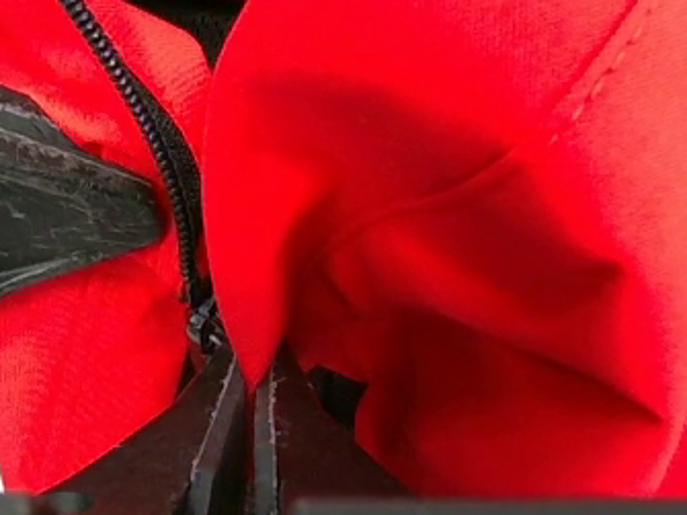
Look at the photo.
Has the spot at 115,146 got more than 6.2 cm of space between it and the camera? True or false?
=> True.
